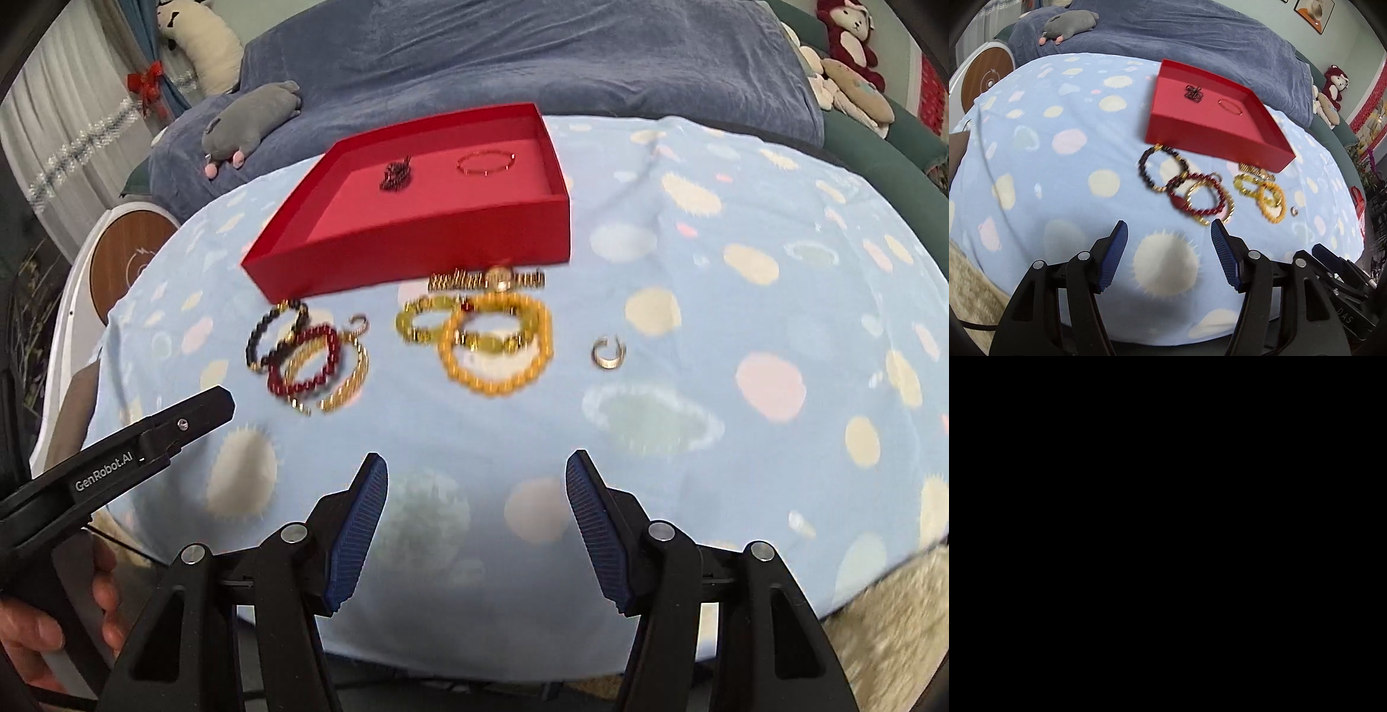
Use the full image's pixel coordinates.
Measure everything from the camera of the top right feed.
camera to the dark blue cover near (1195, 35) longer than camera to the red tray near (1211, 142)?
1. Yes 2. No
1. Yes
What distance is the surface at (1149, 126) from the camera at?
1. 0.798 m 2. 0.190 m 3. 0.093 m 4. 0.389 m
2. 0.190 m
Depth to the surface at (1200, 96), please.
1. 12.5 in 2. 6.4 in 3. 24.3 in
1. 12.5 in
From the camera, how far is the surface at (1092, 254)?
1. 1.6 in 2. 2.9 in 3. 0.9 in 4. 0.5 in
2. 2.9 in
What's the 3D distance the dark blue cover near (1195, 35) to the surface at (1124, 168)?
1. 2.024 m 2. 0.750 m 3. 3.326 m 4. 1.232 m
4. 1.232 m
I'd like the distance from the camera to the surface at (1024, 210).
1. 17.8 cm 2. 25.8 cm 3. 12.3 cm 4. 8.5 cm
3. 12.3 cm
